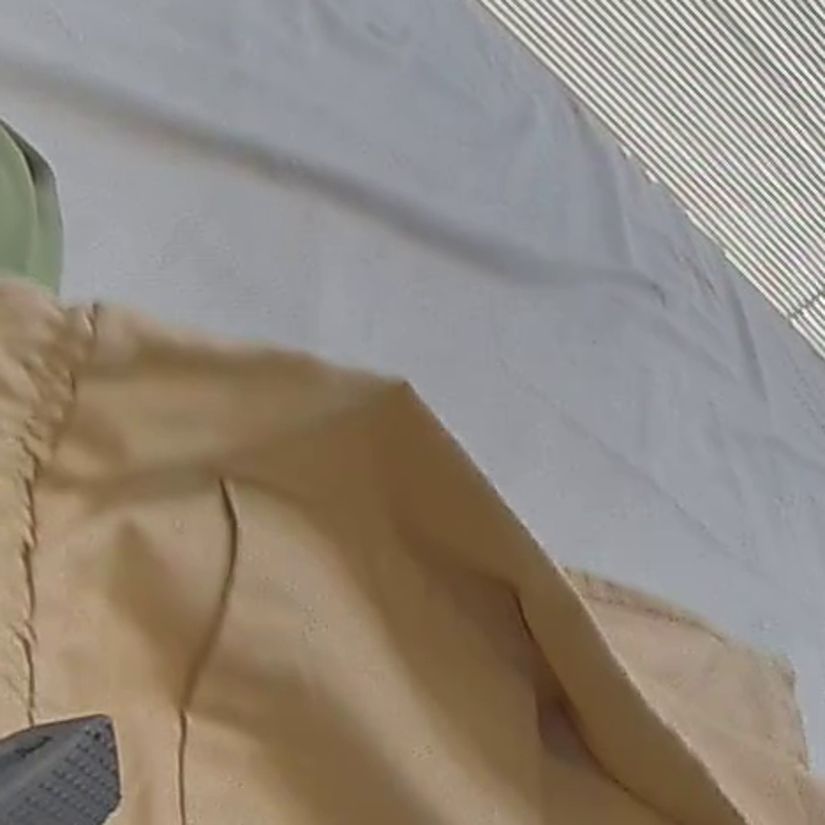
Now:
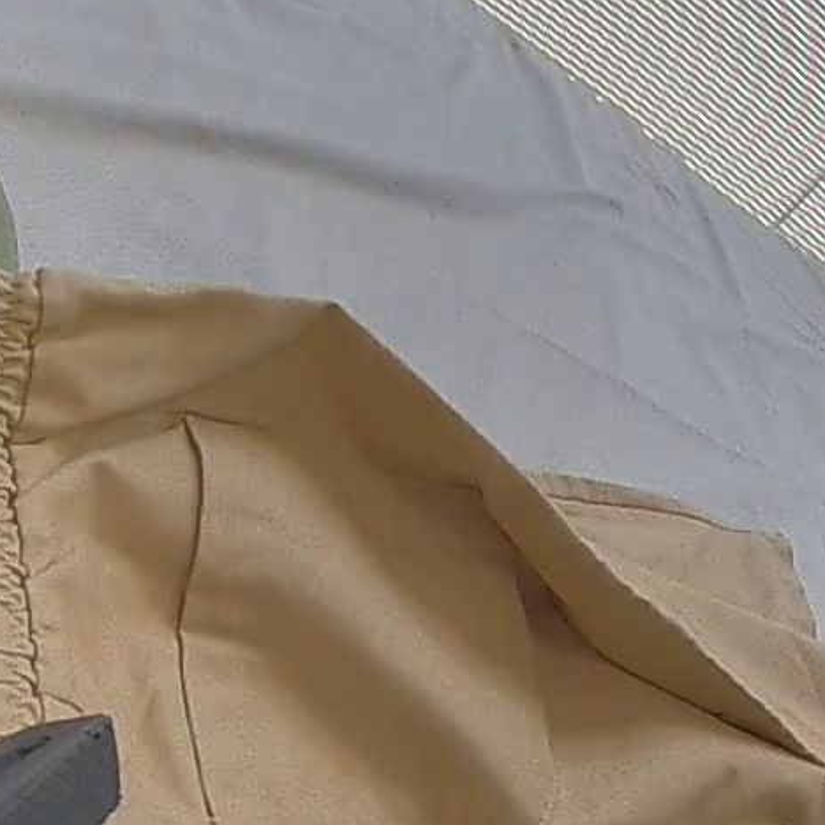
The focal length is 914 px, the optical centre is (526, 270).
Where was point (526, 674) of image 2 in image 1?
[530, 788]
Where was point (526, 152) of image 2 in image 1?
[569, 224]
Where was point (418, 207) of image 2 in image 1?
[462, 268]
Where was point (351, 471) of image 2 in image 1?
[384, 555]
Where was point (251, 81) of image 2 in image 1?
[311, 113]
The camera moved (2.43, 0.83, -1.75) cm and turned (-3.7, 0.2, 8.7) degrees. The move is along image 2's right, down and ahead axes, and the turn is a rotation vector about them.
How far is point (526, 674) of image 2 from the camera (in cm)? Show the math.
Match in image 1: (530, 788)
Lens distortion: too large to triangulate
Depth by eye ≈ 29.8 cm
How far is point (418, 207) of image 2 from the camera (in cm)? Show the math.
Match in image 1: (462, 268)
Lens distortion: small
With the camera's turn undone = (462, 268) rotated by (3.7, -0.2, -8.7) degrees = (455, 219)
Shift in x = 455 - 418 = 37 px
Pixels from centre = 455 - 526 = -71 px
Depth = (focal length * move right - pixels from centre * move ahead) / shift = (914 * 2.43 - (-71) * (-1.75)) / 37 = (2221.02 - 124.25) / 37 = 2096.77 / 37 = 56.7 cm
